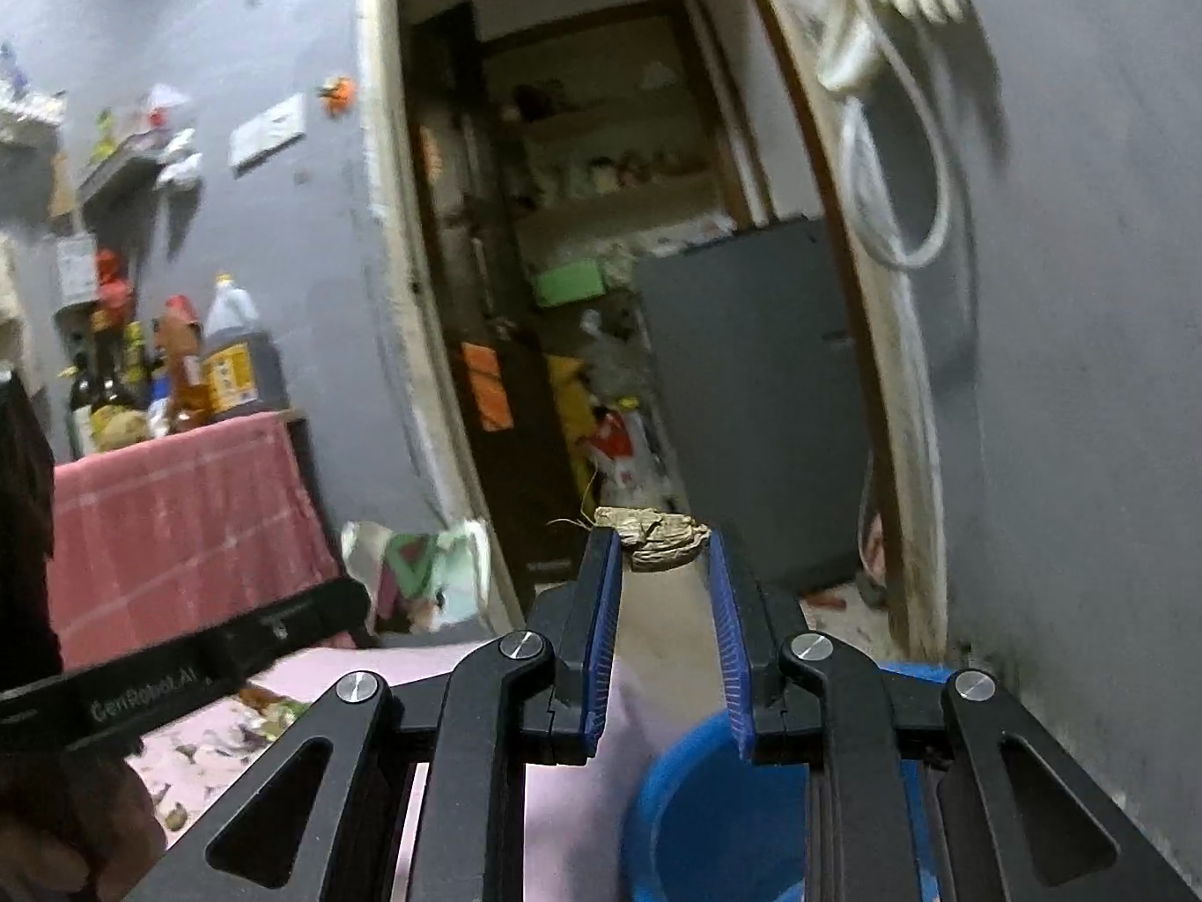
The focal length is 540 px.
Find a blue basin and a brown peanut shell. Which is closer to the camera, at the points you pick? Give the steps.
Blue basin: at (715, 829), depth ≈ 32.2 cm
Brown peanut shell: at (658, 540), depth ≈ 12.6 cm
Depths: 12.6 < 32.2
Closer to the camera: brown peanut shell
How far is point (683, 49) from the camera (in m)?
1.826
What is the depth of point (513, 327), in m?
1.571
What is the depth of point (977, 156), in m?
0.579
